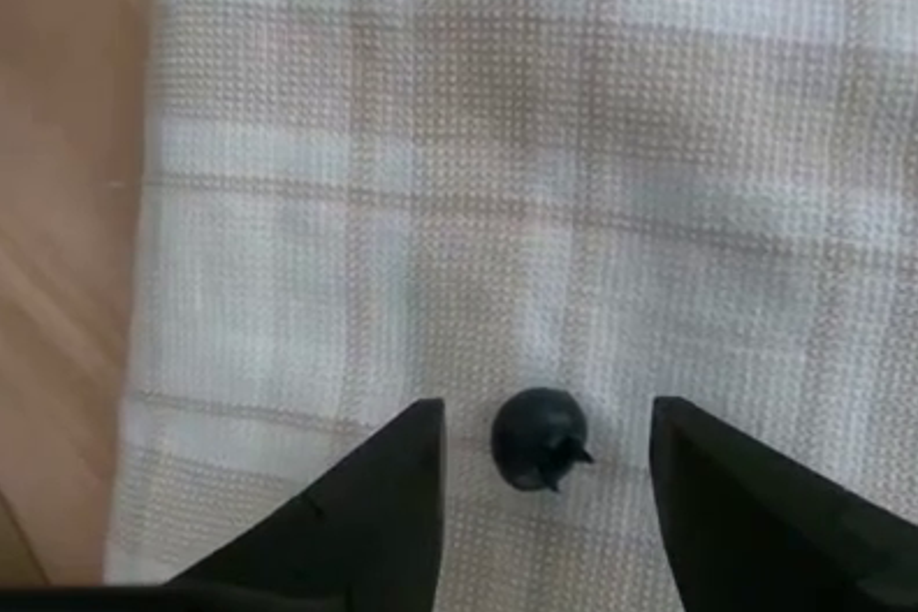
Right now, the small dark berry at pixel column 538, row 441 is 0.5 centimeters from the gripper tips.
